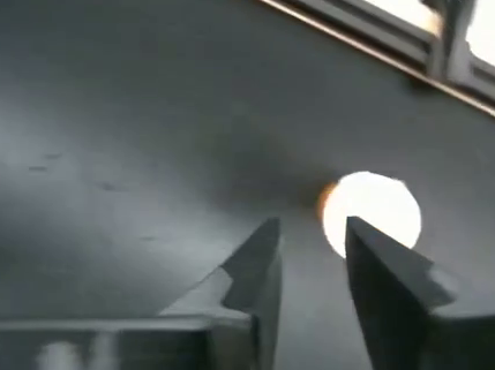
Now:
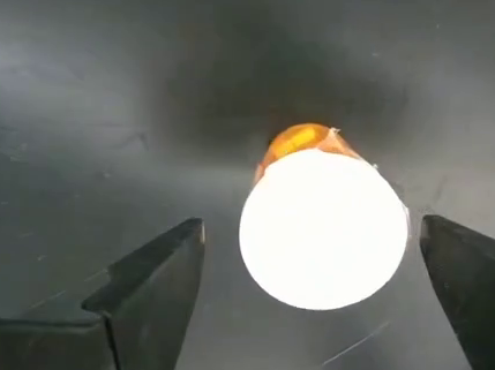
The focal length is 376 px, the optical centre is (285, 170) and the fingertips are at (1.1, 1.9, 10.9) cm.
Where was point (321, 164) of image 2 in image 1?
[376, 184]
